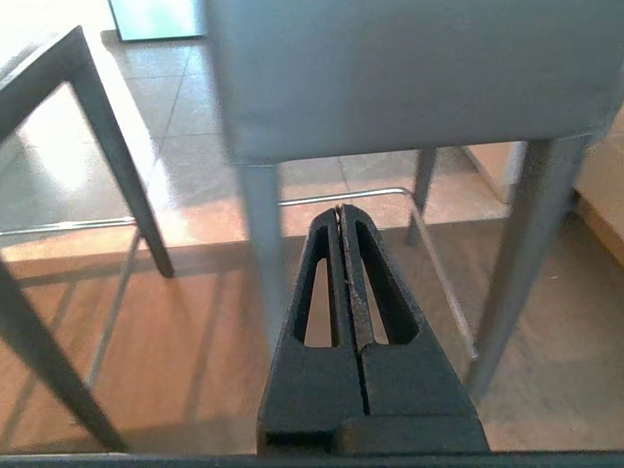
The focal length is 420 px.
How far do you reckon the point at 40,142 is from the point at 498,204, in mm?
1527mm
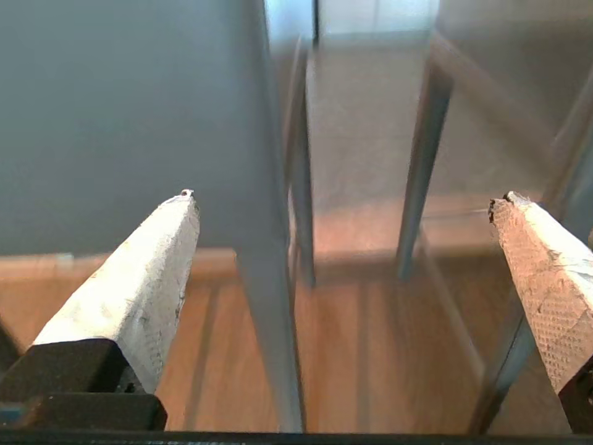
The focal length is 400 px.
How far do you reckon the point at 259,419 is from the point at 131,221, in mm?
573mm
